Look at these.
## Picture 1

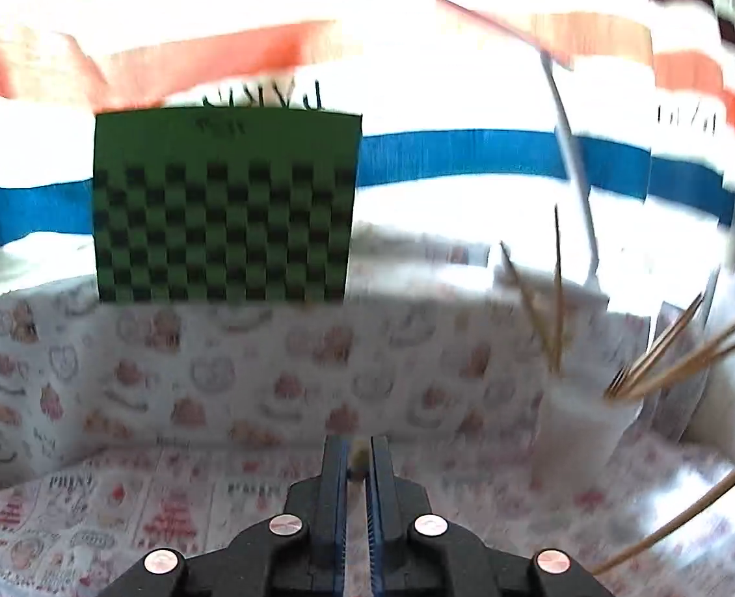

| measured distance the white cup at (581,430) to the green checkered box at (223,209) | 0.307 m. |
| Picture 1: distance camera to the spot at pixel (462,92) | 0.375 m. |
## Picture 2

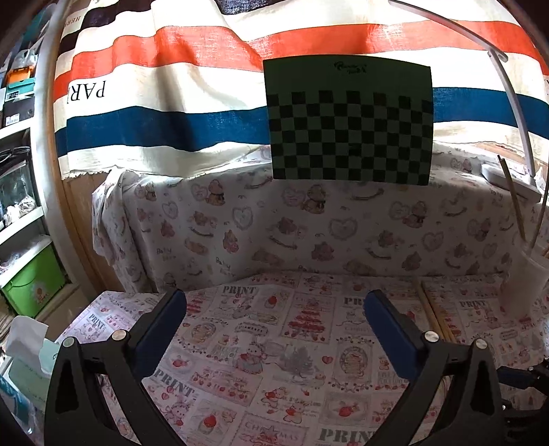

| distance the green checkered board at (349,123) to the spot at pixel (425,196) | 0.130 m. |
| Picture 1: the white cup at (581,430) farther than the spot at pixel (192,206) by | 0.045 m. |
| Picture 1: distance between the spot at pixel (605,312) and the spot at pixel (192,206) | 0.395 m. |
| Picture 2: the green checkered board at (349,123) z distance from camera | 0.179 m. |
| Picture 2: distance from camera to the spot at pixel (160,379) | 0.149 m. |
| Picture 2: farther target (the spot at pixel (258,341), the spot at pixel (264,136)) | The spot at pixel (264,136). |
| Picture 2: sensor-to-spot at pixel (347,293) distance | 0.252 m. |
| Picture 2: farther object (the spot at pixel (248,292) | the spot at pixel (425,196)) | The spot at pixel (248,292). |
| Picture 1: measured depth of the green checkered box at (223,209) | 0.234 m. |
